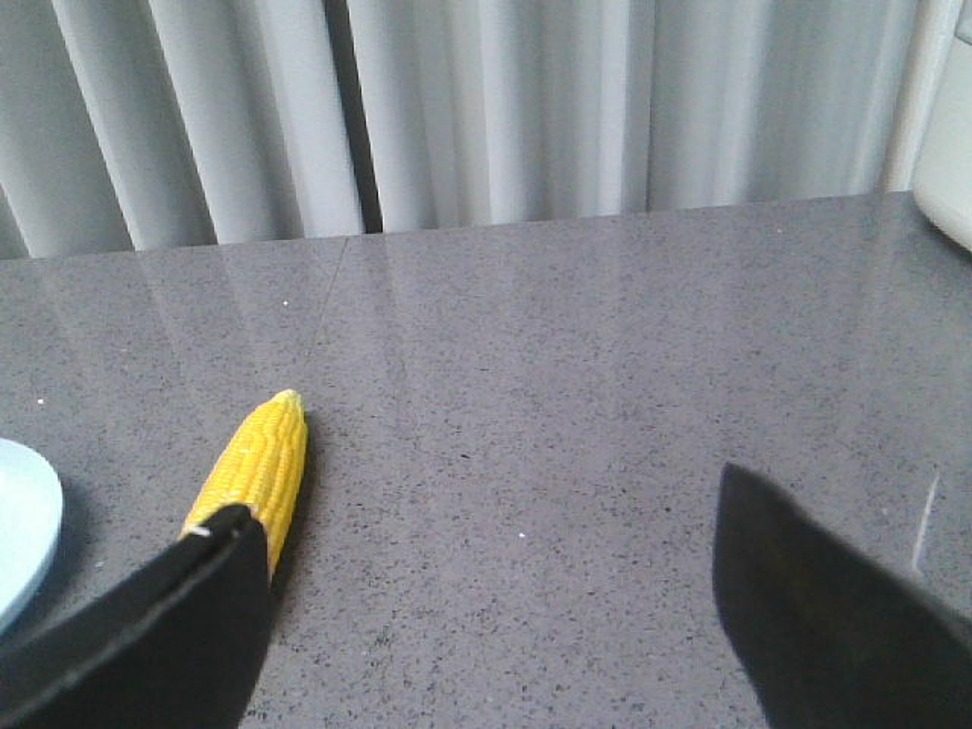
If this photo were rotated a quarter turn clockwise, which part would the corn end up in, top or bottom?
Top

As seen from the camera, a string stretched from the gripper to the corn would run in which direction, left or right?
Left

